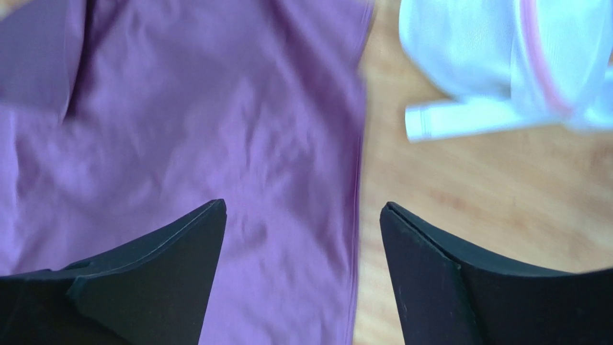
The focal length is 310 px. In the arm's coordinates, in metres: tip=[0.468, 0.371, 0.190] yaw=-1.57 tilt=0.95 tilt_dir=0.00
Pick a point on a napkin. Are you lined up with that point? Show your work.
Napkin: pixel (216, 107)
Where the gripper would land if lowered vertically: (304, 199)
Offset right in the image: about -0.090 m
Offset up in the image: about 0.094 m
Image right, in the arm's axes = (cos(yaw), sin(yaw)) = (cos(-1.57), sin(-1.57)) = (0.001, -1.000)
Image up, in the arm's axes = (-sin(yaw), cos(yaw)) = (1.000, 0.001)
Move = offset right * image right + offset up * image up = -0.090 * (0.001, -1.000) + 0.094 * (1.000, 0.001) = (0.094, 0.090) m
Goal = tip + move = (0.468, 0.371) + (0.094, 0.090) = (0.562, 0.461) m
Length of the move = sqrt(0.094^2 + 0.090^2) = 0.130 m
Lined up (within 0.02 m)? 0.130 >= 0.02, so no
